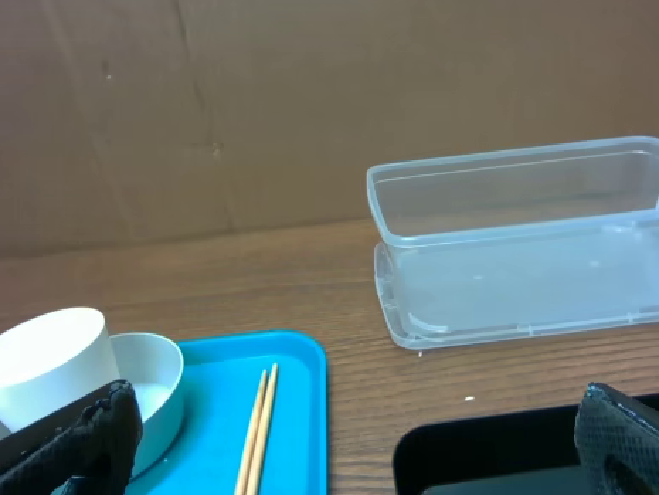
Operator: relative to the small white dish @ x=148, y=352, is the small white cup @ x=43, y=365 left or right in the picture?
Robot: left
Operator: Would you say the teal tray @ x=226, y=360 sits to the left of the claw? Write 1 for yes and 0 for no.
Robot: 1
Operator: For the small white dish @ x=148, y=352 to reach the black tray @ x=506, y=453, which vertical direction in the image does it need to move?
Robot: down
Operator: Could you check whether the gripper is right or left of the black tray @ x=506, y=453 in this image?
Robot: left
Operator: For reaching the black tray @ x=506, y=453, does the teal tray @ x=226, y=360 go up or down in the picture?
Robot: down
